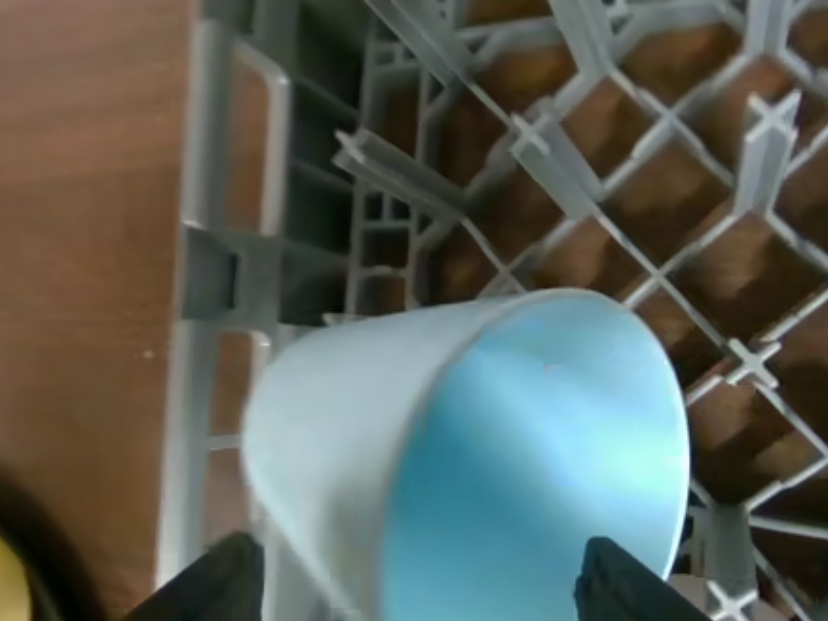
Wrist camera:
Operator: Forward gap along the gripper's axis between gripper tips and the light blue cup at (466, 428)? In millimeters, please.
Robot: Approx. 52 millimeters.
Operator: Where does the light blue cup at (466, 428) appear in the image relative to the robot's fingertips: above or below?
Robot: In the image, the light blue cup at (466, 428) is above the robot's fingertips.
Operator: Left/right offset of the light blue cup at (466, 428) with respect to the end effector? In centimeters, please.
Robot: 1.2 centimeters right, approximately.
